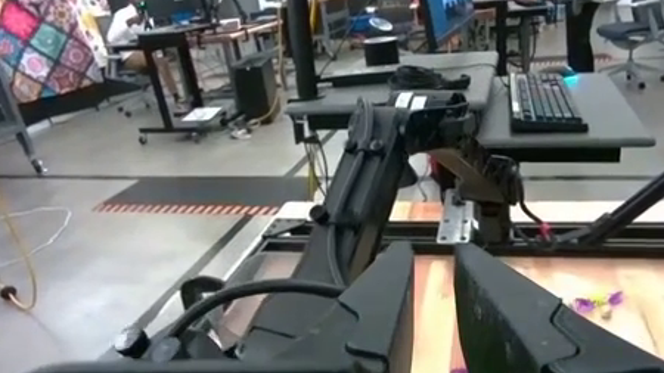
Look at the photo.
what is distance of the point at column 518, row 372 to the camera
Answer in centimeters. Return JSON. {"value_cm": 6.5}
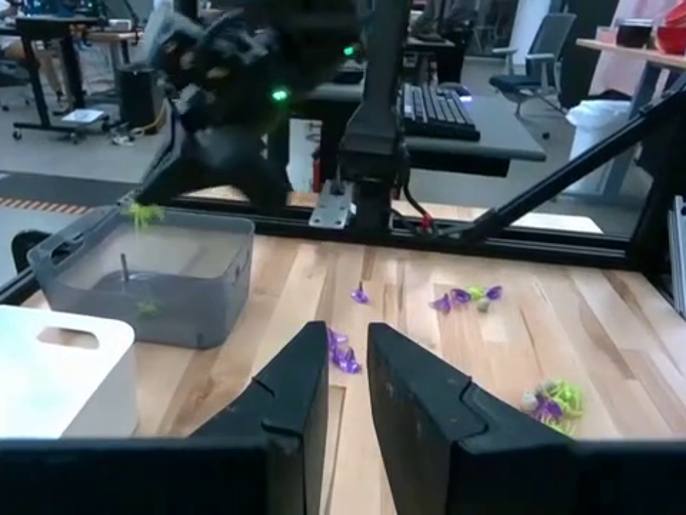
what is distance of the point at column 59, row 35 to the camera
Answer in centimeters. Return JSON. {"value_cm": 354.0}
